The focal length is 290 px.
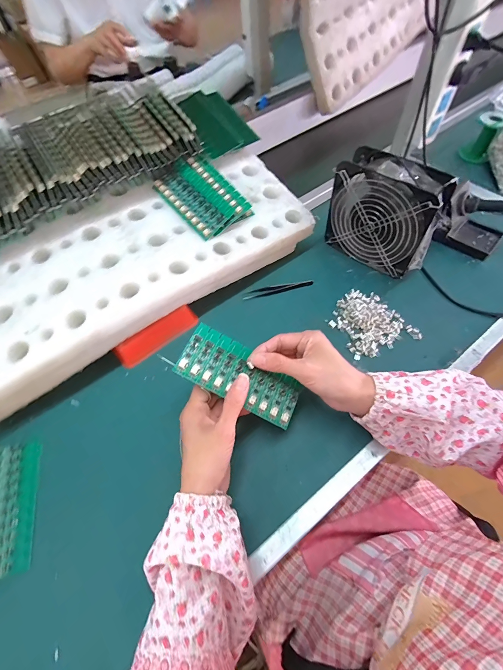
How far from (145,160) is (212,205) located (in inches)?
4.81

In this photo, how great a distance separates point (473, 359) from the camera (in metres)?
0.394

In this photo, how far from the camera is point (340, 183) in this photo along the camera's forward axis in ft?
1.391

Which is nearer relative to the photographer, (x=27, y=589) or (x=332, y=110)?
(x=27, y=589)

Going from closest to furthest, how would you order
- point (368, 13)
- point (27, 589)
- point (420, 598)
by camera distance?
point (420, 598), point (27, 589), point (368, 13)

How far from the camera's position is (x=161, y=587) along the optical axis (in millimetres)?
239

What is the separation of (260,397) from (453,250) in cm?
43.5

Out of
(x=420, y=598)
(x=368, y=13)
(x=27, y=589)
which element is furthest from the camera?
(x=368, y=13)

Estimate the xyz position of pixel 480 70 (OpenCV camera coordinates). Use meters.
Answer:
(0.389, -0.451, 0.494)

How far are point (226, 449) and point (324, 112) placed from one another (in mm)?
779

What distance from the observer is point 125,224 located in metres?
0.425

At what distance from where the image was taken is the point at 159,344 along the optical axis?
439 millimetres

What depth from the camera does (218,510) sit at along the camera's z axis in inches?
10.40

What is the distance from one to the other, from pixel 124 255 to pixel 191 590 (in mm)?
379

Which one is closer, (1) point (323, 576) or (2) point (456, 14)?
(1) point (323, 576)

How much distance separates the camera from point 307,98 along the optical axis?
66.1cm

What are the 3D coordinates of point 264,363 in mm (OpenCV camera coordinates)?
(14, 31, 315)

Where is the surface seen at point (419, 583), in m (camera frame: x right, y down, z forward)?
(0.155, 0.230, 0.268)

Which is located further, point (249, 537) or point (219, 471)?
point (249, 537)

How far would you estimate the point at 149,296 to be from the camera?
38.2cm

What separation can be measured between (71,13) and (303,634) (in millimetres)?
1613

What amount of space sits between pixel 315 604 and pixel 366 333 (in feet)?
1.206

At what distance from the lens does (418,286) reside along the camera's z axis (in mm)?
459
